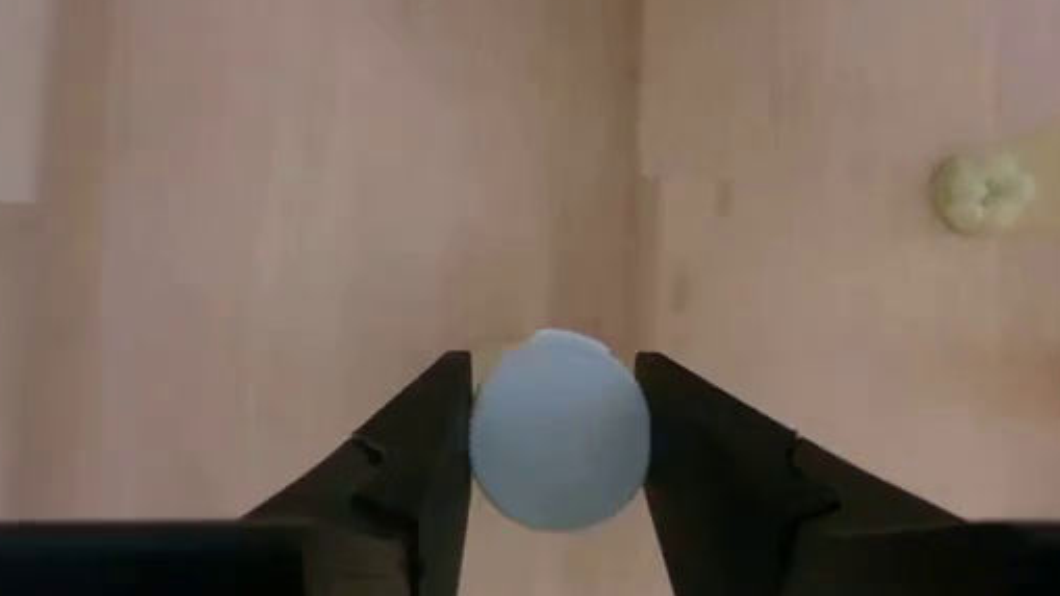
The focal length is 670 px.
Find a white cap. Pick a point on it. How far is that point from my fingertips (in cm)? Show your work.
Where the fingertips would meet: pixel (564, 375), depth ~ 10.9 cm
White cap: pixel (559, 430), depth ~ 9.0 cm
Ahead = object depth - fingertip depth = 9.0 - 10.9 = -1.9 cm
Right of the fingertips ~ -0.3 cm
Down from the fingertips ~ 0.4 cm
Total distance = sqrt(ahead**2 + right**2 + down**2) = sqrt((-1.9)**2 + (-0.3)**2 + 0.4**2) = 2.0 cm
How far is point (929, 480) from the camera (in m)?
0.163
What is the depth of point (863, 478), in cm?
6.6
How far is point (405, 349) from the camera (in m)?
0.156
